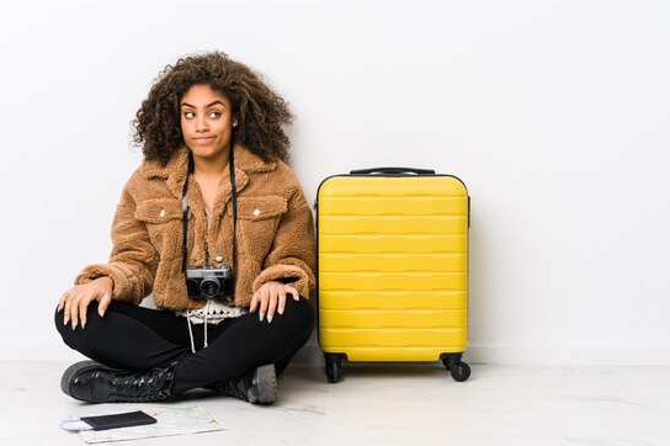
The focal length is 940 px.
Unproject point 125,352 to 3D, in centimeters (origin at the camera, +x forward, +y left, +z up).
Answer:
(224, 50, -31)

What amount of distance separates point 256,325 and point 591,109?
1.14 meters

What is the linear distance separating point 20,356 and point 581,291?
1613 millimetres

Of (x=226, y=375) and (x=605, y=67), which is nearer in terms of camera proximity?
(x=226, y=375)

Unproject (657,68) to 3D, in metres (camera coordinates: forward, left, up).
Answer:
(2.60, -0.90, 0.43)

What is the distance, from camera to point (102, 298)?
223cm

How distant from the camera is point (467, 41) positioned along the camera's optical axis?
2.60m

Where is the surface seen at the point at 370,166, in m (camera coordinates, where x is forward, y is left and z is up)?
(2.64, -0.10, 0.16)

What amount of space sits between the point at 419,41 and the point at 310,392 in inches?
39.7

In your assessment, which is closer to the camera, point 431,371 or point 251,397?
point 251,397

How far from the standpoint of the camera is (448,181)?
96.4 inches

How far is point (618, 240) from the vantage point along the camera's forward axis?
8.66 ft

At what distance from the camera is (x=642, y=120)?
2.61m

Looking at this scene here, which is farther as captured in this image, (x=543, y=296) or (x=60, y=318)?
(x=543, y=296)

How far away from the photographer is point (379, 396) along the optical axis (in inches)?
90.2

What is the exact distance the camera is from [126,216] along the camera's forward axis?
2.48 meters

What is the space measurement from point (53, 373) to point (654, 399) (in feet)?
5.10

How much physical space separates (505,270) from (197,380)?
95 centimetres

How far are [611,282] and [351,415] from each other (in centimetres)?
96

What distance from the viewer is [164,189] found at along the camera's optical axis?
8.11 feet

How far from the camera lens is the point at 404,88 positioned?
261 centimetres
